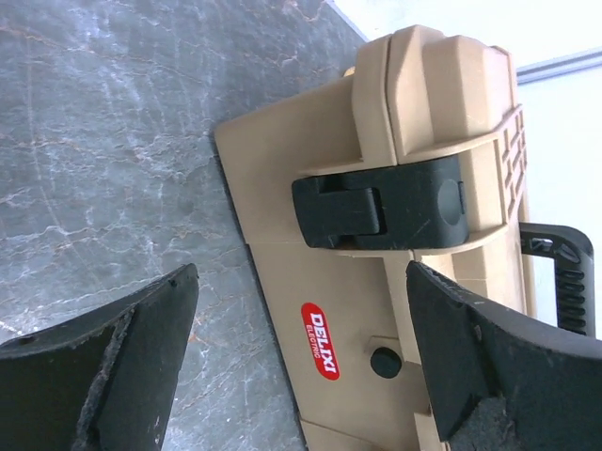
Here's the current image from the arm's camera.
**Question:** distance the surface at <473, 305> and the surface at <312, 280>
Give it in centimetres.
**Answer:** 21.0cm

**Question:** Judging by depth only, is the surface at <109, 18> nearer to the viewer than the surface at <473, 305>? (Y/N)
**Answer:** N

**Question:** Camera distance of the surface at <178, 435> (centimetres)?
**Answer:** 27.9cm

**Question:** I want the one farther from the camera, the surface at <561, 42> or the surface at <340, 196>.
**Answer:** the surface at <561, 42>

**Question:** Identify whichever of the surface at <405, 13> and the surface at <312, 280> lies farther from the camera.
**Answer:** the surface at <405, 13>

